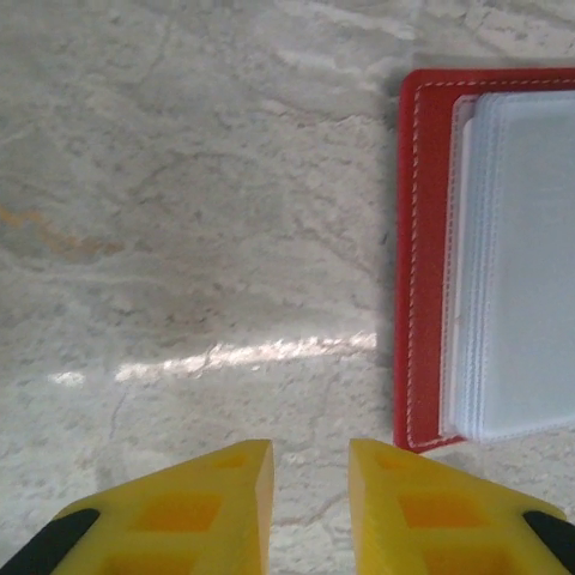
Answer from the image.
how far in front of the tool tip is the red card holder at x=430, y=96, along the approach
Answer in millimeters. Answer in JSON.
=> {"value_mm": 48}
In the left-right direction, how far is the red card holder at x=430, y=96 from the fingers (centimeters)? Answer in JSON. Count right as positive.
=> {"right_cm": 2.7}
